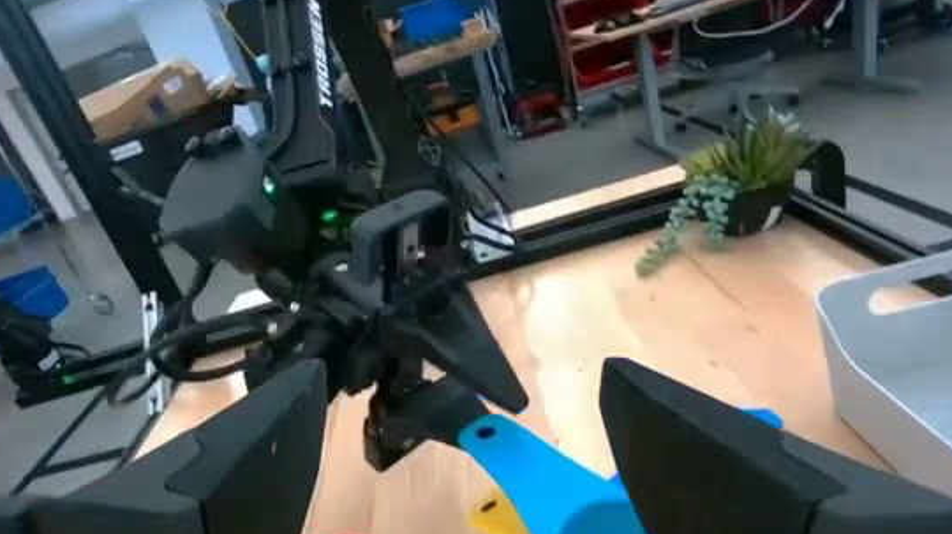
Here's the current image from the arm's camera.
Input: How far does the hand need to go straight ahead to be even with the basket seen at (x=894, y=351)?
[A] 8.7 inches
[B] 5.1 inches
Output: A
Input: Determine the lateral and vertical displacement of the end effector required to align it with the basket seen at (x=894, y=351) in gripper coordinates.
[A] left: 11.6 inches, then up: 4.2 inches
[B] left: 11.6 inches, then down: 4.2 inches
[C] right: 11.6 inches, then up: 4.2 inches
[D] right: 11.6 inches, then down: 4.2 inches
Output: D
